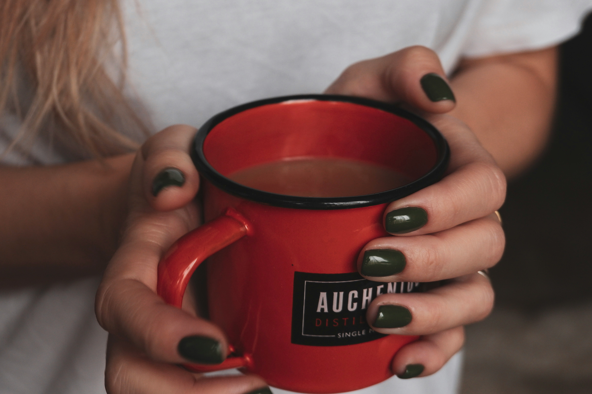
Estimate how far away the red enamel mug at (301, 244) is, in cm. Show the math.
Edge pixels: (301, 96), (301, 392)
Real span ≈ 9.9 cm
Apparent span = 392 - 96 = 296 px
Focal length ≈ 1350 px
Distance = focal length · real span / apparent span = 1350 · 9.9 / 296 = 45.2 cm
